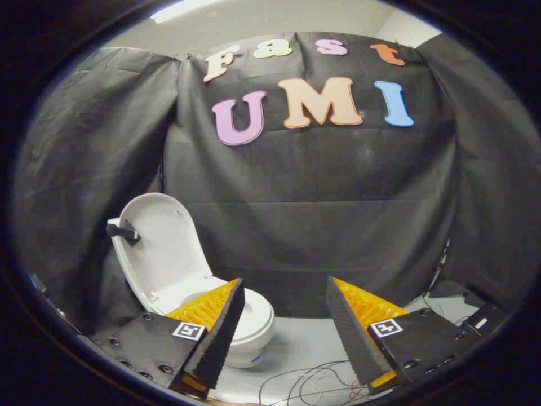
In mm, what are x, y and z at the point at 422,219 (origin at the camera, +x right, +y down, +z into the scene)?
(720, 83, 655)

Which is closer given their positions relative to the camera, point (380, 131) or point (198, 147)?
point (380, 131)

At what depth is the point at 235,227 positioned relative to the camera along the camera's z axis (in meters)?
0.871

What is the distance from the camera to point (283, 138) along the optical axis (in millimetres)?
750

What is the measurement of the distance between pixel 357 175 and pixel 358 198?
0.374 feet

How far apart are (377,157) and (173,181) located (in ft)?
3.309

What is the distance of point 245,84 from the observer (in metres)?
0.740

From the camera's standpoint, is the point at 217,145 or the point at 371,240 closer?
the point at 371,240

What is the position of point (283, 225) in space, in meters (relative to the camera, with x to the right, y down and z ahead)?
(0.056, 0.113, 0.814)

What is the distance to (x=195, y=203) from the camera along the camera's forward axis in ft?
2.962

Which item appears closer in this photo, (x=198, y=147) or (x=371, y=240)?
(x=371, y=240)

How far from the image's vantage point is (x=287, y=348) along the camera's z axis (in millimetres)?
553

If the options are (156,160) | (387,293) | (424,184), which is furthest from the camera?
(156,160)

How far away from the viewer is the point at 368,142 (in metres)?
0.664

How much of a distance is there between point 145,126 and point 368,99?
3.623 ft

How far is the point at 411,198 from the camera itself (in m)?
0.665

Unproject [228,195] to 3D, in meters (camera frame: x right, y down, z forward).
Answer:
(-0.200, -0.042, 0.860)

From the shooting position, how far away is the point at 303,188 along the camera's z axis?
770 mm

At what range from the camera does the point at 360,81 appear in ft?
1.995

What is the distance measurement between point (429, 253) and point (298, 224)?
2.380 ft

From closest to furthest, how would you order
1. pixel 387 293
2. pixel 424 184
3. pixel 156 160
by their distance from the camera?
pixel 424 184 → pixel 387 293 → pixel 156 160

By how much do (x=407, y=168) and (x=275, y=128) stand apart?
24.59 inches

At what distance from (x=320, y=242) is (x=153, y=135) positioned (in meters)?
1.067
